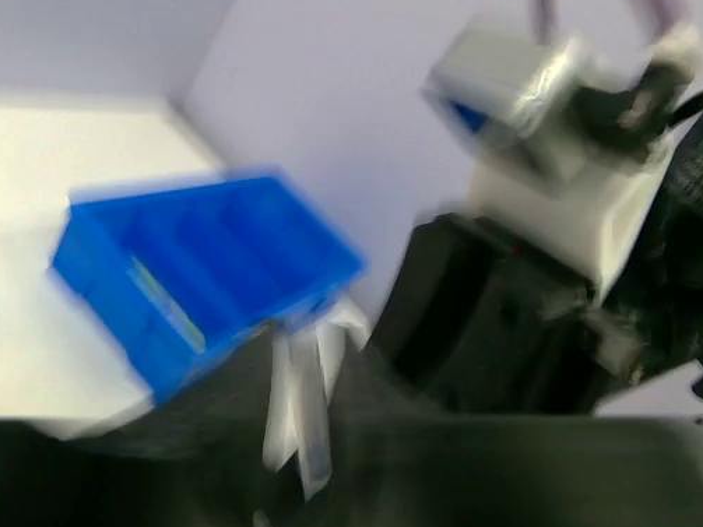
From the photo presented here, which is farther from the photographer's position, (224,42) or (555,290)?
(224,42)

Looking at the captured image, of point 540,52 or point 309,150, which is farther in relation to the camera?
point 309,150

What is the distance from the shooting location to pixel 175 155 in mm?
798

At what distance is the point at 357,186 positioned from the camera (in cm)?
81.2

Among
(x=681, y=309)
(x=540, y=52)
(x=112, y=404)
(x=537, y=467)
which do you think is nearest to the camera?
(x=537, y=467)

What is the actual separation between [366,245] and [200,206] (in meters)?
0.262

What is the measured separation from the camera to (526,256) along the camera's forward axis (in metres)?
0.163

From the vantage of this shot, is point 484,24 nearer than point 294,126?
Yes

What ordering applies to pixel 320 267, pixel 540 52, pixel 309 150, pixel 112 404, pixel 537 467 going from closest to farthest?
1. pixel 537 467
2. pixel 540 52
3. pixel 112 404
4. pixel 320 267
5. pixel 309 150

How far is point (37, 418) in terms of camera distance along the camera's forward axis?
0.408 m

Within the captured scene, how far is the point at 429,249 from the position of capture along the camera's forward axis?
0.583 ft

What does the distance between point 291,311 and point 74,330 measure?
21.1 cm

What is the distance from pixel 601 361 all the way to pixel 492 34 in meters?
0.098

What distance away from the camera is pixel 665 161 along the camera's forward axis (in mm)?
151

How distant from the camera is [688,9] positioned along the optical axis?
0.592 meters

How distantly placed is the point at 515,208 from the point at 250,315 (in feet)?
1.635

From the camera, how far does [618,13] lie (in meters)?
0.619

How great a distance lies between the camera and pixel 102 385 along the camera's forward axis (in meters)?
0.463

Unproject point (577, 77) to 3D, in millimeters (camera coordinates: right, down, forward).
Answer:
(54, -45, 135)

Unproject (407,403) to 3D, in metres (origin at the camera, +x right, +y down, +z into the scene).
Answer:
(0.009, 0.023, 0.089)

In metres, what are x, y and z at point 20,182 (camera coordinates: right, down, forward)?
(-0.357, -0.087, 0.573)

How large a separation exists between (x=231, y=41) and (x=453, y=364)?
822mm

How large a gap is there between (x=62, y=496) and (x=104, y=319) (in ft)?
1.693
